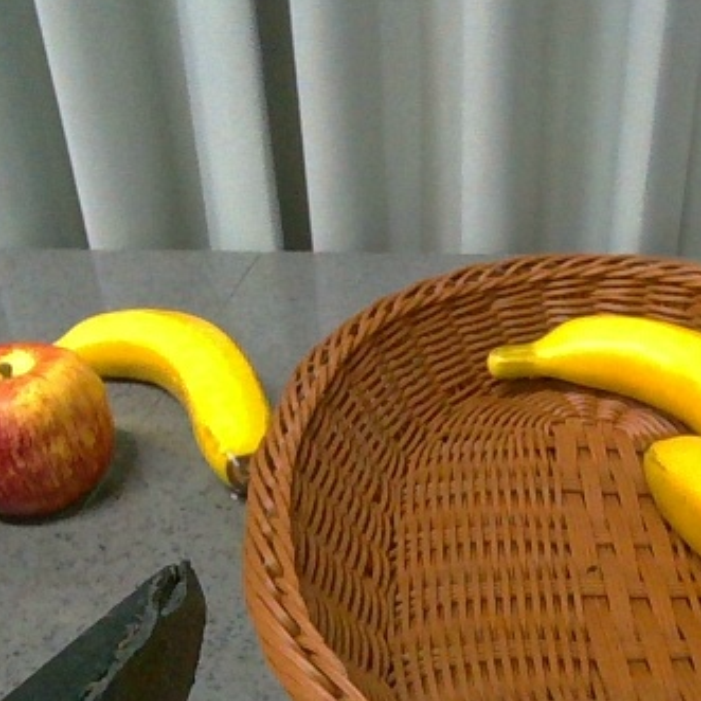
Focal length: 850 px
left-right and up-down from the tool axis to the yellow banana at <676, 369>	right: 9.4 cm; down: 11.5 cm
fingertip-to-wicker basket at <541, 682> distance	18.8 cm
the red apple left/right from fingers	left: 17.9 cm
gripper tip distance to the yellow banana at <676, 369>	30.2 cm
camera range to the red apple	33.1 cm
